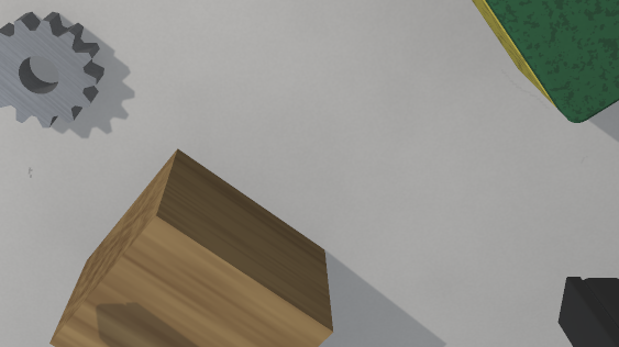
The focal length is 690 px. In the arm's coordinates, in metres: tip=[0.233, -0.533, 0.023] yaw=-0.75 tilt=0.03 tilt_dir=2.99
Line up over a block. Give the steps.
Block: pixel (198, 284)
Going straight down, the gripper lands at: (255, 147)
Error right in the image ≈ -0.011 m
Error up in the image ≈ -0.018 m
Image right, in the arm's axes = (cos(yaw), sin(yaw)) = (cos(-0.75), sin(-0.75)) = (0.732, -0.682)
Image up, in the arm's axes = (-sin(yaw), cos(yaw)) = (0.682, 0.732)
Move = error right × image right + error up × image up = -0.011 × (0.732, -0.682) + (-0.018) × (0.682, 0.732) = (-0.020, -0.006) m
New position = tip + move = (0.233, -0.533) + (-0.020, -0.006) = (0.213, -0.539) m
Distance to move = √((-0.020)² + (-0.006)²) = 0.021 m
Lined up before moving (within 0.02 m)? 0.021 ≥ 0.02, so no
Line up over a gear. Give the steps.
Gear: pixel (26, 84)
Going straight down, the gripper lands at: (255, 147)
Error right in the image ≈ -0.051 m
Error up in the image ≈ 0.018 m
Image right, in the arm's axes = (cos(yaw), sin(yaw)) = (cos(-0.75), sin(-0.75)) = (0.732, -0.682)
Image up, in the arm's axes = (-sin(yaw), cos(yaw)) = (0.682, 0.732)
Move = error right × image right + error up × image up = -0.051 × (0.732, -0.682) + 0.018 × (0.682, 0.732) = (-0.025, 0.048) m
New position = tip + move = (0.233, -0.533) + (-0.025, 0.048) = (0.208, -0.485) m
Distance to move = √((-0.025)² + 0.048²) = 0.054 m
Lined up before moving (within 0.02 m)? 0.054 ≥ 0.02, so no
